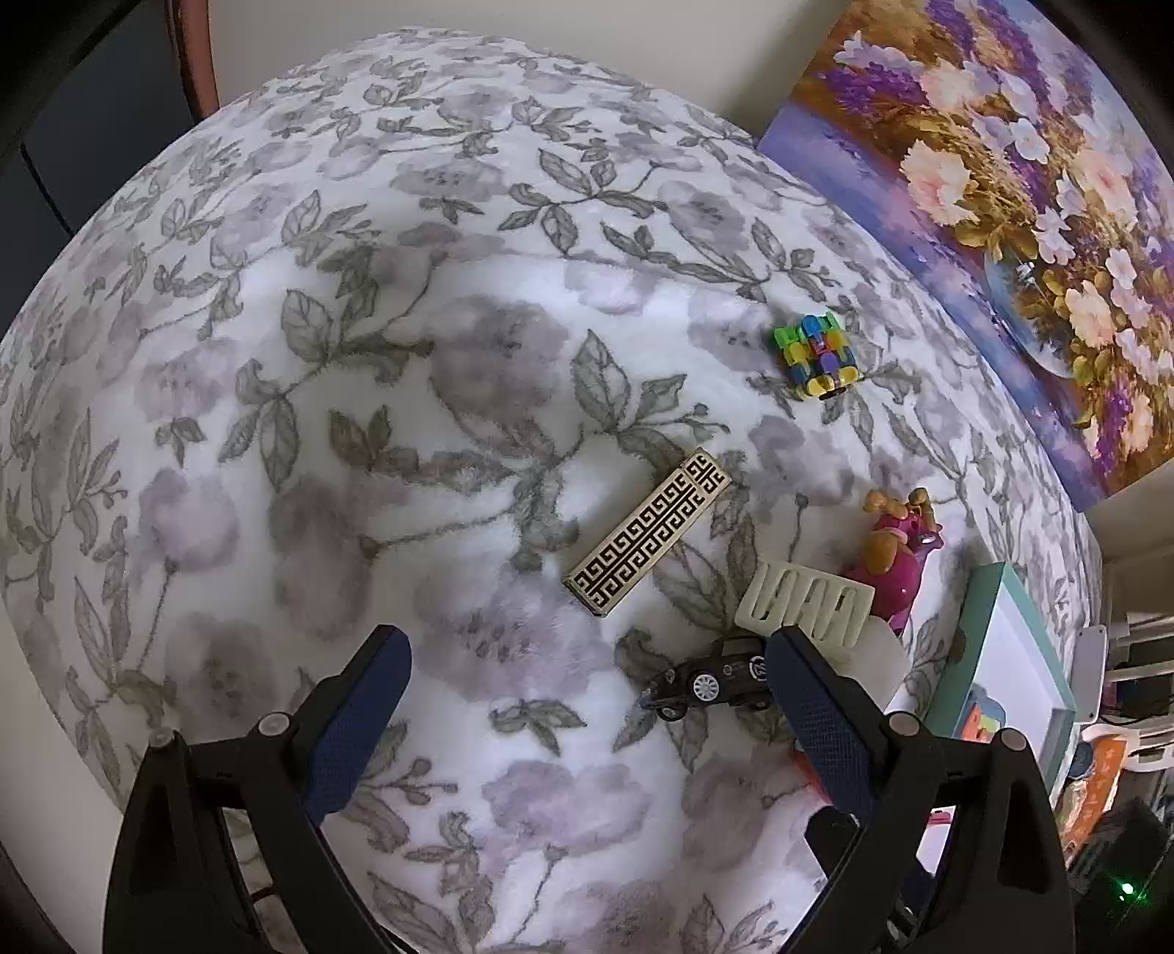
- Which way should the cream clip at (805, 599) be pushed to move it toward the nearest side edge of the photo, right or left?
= right
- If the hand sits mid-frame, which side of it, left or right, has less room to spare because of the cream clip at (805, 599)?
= right
